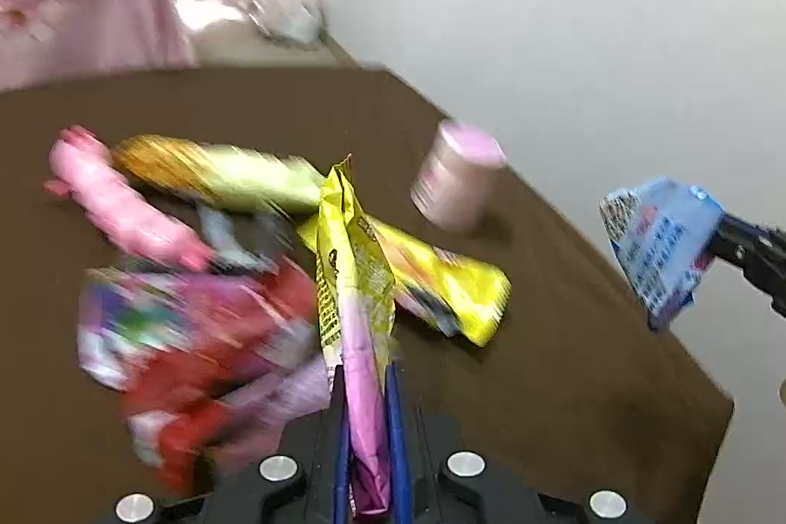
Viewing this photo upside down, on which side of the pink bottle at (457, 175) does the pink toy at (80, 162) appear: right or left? right
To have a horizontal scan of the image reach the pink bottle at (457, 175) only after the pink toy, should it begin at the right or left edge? left
